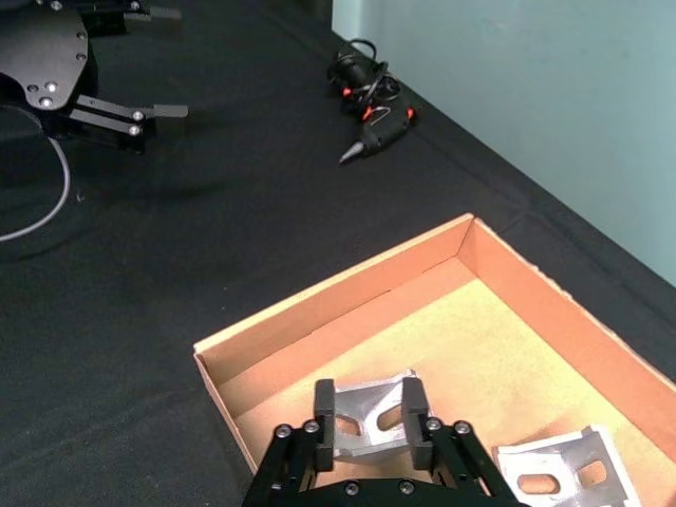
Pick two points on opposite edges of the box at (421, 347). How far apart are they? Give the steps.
Actual size ≈ 23.1 cm
Edges: (226, 328), (655, 370)
Apparent size = √((655 - 226)² + (370 - 328)²) = 431 px
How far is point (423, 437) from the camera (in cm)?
13.9
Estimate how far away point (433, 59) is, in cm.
79.9
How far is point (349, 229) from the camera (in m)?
0.32
